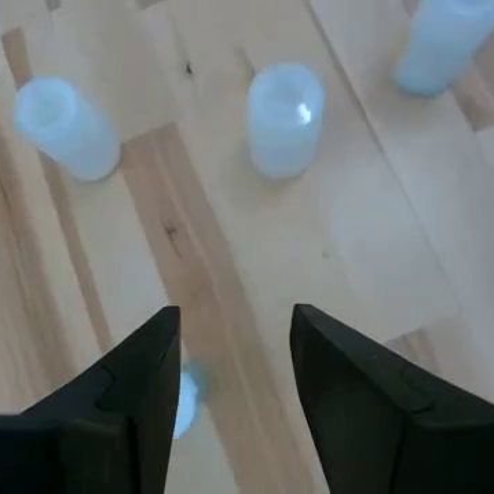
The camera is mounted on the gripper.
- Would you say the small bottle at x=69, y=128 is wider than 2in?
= no
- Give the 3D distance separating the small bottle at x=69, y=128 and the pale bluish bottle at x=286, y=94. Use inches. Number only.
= 4
